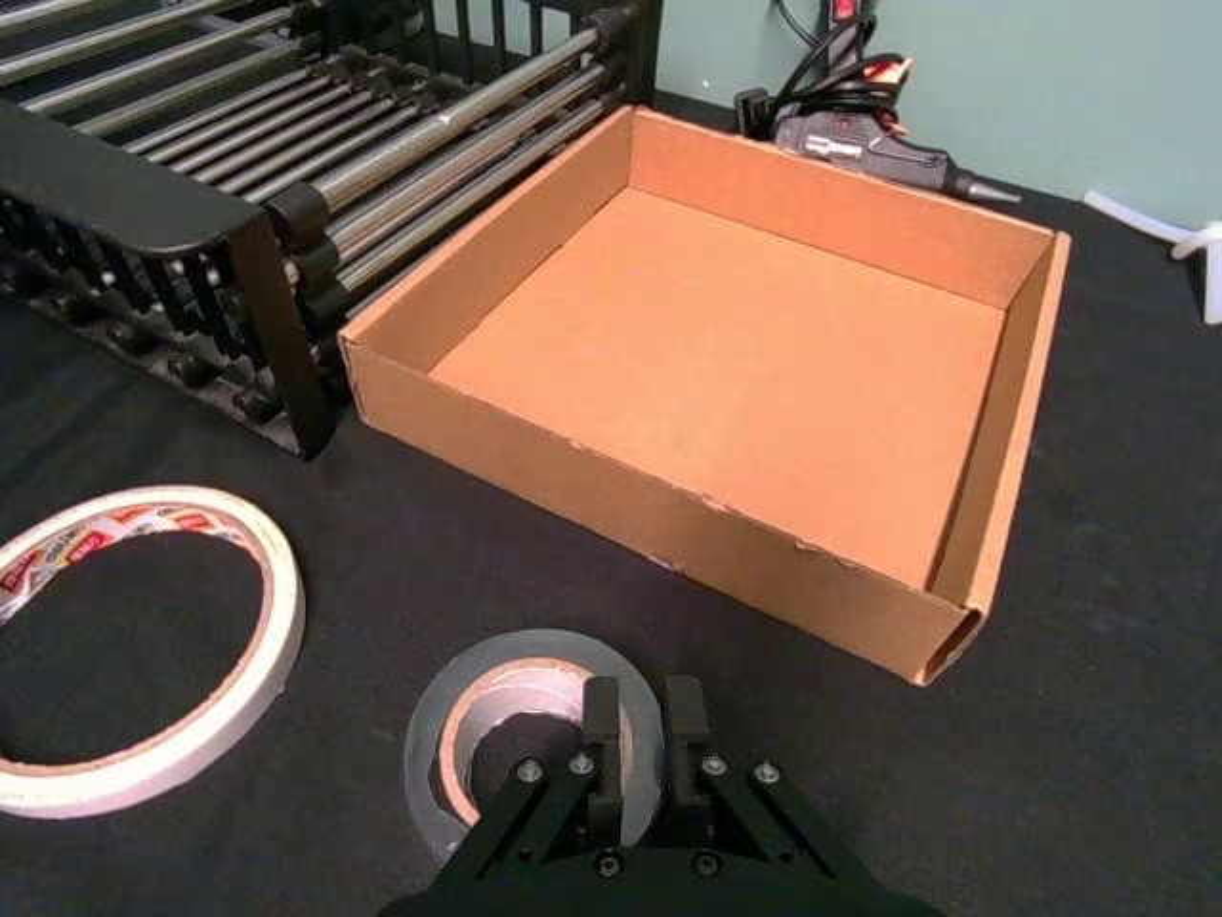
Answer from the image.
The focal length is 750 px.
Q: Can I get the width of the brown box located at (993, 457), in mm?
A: Around 204 mm, I'd say.
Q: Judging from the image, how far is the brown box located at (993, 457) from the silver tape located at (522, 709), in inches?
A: The distance is about 6.3 in.
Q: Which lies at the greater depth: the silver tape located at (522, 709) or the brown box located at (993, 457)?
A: It's the brown box.
